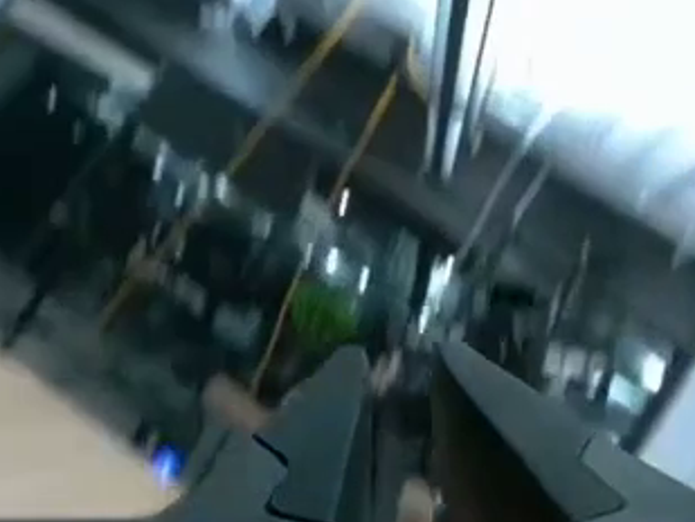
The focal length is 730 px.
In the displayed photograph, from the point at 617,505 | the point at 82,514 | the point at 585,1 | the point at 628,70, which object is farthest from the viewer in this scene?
the point at 628,70

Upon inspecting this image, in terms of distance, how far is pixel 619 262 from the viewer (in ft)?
13.551

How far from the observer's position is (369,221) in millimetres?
4107

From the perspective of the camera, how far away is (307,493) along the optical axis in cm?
6.3

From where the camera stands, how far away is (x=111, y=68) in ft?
13.407

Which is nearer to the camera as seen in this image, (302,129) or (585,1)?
(585,1)

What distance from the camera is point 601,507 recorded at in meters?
0.061

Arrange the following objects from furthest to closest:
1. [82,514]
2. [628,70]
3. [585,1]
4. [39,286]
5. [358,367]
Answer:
[39,286]
[628,70]
[585,1]
[82,514]
[358,367]

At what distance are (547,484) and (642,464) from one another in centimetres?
1.1

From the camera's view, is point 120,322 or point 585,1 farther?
point 120,322

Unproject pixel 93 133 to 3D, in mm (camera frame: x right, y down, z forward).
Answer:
(-1431, -714, 4044)

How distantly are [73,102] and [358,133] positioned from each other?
1.623 meters

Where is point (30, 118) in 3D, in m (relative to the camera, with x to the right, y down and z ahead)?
(-1.785, -0.803, 4.026)

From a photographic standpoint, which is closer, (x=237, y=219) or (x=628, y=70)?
(x=628, y=70)

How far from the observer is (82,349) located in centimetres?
392.1

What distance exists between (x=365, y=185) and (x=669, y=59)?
5.491 feet

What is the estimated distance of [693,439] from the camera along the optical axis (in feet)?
12.972

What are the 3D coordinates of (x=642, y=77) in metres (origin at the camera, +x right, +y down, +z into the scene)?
(1.340, -0.837, 3.329)

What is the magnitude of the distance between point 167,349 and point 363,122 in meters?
1.676

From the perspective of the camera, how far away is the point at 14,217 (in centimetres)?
397.4

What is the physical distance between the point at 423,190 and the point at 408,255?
0.382 meters

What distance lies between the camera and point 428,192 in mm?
4136

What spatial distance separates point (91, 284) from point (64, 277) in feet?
0.503
